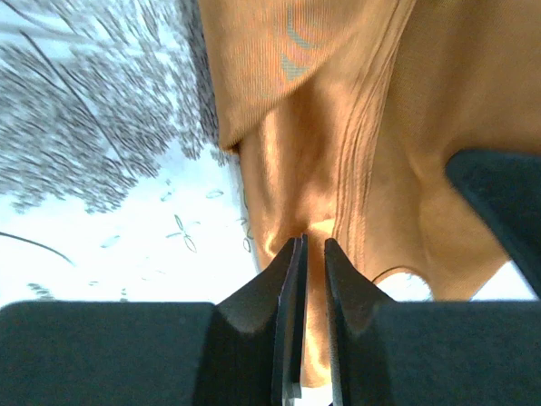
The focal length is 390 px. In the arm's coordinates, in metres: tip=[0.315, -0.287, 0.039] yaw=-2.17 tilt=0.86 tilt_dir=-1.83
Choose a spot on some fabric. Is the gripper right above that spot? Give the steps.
Fabric: at (88, 205)
Going straight down, the gripper lands at: (285, 223)
Gap right in the picture: about -0.060 m
Gap up in the picture: about 0.035 m
Picture right, in the arm's axes = (cos(yaw), sin(yaw)) = (cos(-2.17), sin(-2.17)) = (-0.564, -0.826)
Picture up, in the arm's axes = (-sin(yaw), cos(yaw)) = (0.826, -0.564)
Move = gap right * picture right + gap up * picture up = -0.060 * (-0.564, -0.826) + 0.035 * (0.826, -0.564) = (0.063, 0.030) m
Target = tip + move = (0.315, -0.287) + (0.063, 0.030) = (0.378, -0.257) m
Length of the move = sqrt(0.063^2 + 0.030^2) = 0.070 m
Lined up (within 0.02 m)? 0.070 >= 0.02, so no
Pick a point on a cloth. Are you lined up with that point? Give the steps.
Cloth: at (385, 69)
Going straight down, the gripper lands at: (285, 223)
Gap right in the picture: about 0.040 m
Gap up in the picture: about 0.056 m
Picture right, in the arm's axes = (cos(yaw), sin(yaw)) = (cos(-2.17), sin(-2.17)) = (-0.564, -0.826)
Picture up, in the arm's axes = (-sin(yaw), cos(yaw)) = (0.826, -0.564)
Move = gap right * picture right + gap up * picture up = 0.040 * (-0.564, -0.826) + 0.056 * (0.826, -0.564) = (0.024, -0.065) m
Target = tip + move = (0.315, -0.287) + (0.024, -0.065) = (0.339, -0.352) m
Length of the move = sqrt(0.024^2 + (-0.065)^2) = 0.069 m
Lined up (within 0.02 m)? 0.069 >= 0.02, so no
